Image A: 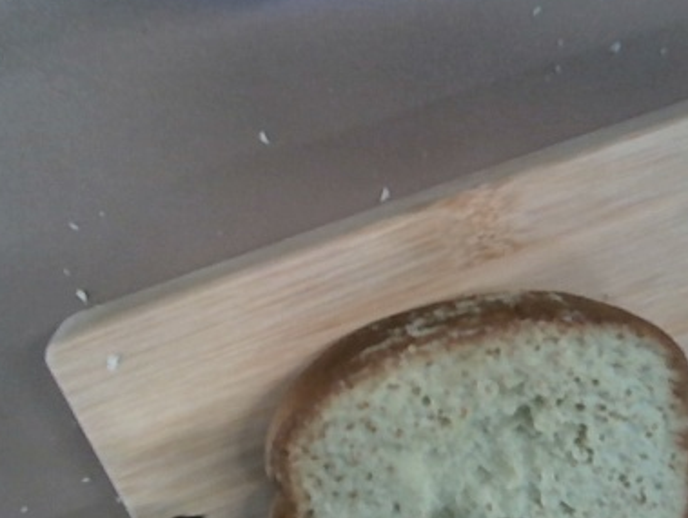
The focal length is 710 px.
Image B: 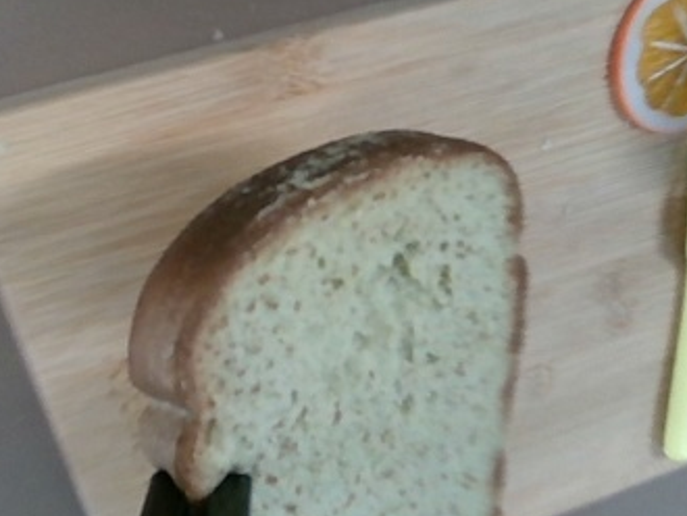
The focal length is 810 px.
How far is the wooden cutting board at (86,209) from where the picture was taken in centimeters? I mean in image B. Depth: 22.7 cm.
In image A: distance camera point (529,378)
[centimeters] It's about 15.3 cm away.
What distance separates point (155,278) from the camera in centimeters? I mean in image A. That's 16.5 cm.
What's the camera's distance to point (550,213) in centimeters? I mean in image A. Somewhere near 16.1 cm.
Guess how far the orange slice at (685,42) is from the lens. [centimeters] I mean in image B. Approximately 27.1 cm.
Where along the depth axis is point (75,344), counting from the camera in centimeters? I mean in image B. Roughly 24.6 cm.
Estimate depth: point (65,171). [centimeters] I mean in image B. The camera is 22.0 cm from point (65,171).
